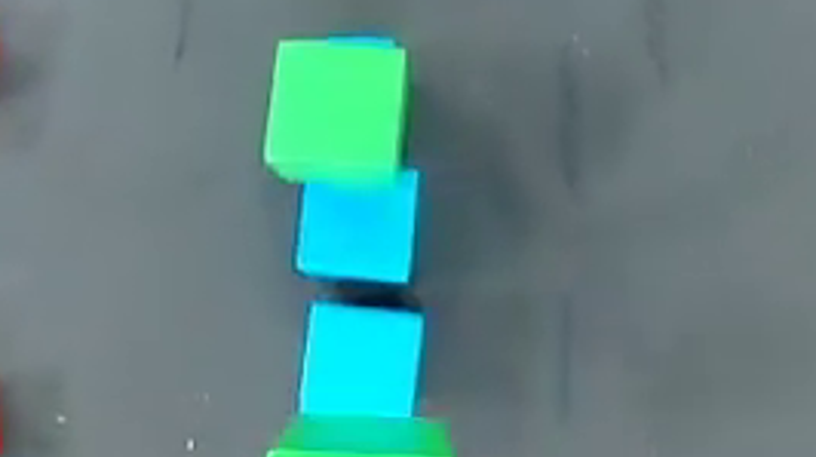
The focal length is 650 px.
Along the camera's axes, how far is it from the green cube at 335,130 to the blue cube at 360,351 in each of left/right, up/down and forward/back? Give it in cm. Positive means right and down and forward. (0.5, 5.3, 2.5)
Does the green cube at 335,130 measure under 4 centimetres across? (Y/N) Y
